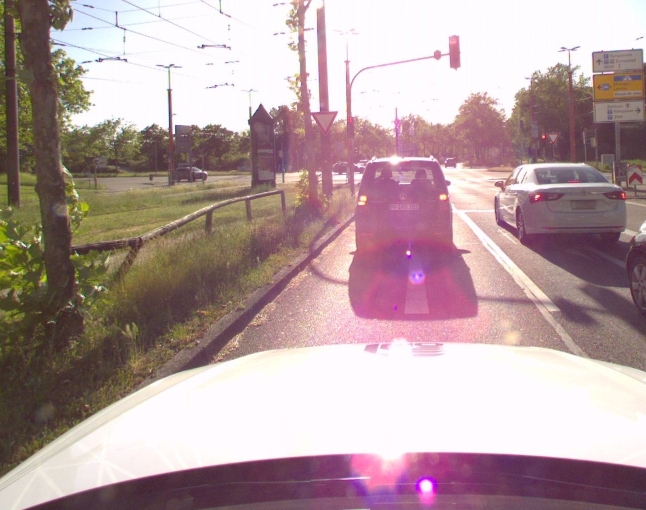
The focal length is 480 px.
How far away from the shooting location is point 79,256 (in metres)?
4.11

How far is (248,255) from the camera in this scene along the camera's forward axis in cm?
696

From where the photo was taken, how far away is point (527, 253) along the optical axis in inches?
297

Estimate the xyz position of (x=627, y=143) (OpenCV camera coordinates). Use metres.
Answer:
(44.04, -15.19, 62.84)

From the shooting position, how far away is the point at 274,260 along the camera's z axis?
7110 millimetres

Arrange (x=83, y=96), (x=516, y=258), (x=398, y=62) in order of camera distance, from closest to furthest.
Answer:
(x=516, y=258), (x=398, y=62), (x=83, y=96)

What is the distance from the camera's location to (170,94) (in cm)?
5227

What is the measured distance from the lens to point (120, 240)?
5779mm

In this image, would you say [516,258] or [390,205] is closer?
[516,258]

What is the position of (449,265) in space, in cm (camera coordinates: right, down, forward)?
(187, 17, 703)

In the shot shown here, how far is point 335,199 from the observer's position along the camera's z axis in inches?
548

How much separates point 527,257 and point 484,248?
2.92 feet

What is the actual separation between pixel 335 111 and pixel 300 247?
291 inches

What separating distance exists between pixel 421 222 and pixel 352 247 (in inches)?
58.5

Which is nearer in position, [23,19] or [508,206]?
[23,19]

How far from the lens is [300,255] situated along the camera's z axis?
7.68 m

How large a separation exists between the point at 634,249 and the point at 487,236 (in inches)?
186

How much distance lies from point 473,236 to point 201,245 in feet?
17.6

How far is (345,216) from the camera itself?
12.4m

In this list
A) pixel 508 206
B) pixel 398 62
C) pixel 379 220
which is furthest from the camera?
pixel 398 62

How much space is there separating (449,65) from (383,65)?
2.55 meters

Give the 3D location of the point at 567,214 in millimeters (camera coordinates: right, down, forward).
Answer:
(4069, -607, 7587)
